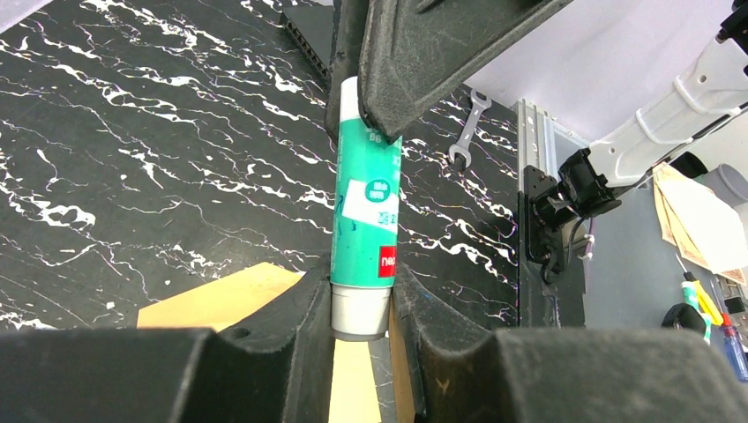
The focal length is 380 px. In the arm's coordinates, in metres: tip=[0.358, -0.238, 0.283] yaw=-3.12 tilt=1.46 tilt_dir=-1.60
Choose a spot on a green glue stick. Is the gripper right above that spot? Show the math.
Green glue stick: pixel (367, 184)
Where the gripper would land: (361, 260)
Gap right in the image ≈ -0.016 m
Gap up in the image ≈ 0.002 m
Image right, in the arm's axes = (cos(yaw), sin(yaw)) = (cos(-3.12), sin(-3.12)) = (-1.000, -0.022)
Image up, in the arm's axes = (-sin(yaw), cos(yaw)) = (0.022, -1.000)
Move = gap right × image right + gap up × image up = -0.016 × (-1.000, -0.022) + 0.002 × (0.022, -1.000) = (0.016, -0.002) m
Target = tip + move = (0.358, -0.238) + (0.016, -0.002) = (0.374, -0.240) m
Distance to move = √(0.016² + (-0.002)²) = 0.016 m
Lined up (within 0.02 m)? 0.016 < 0.02, so yes
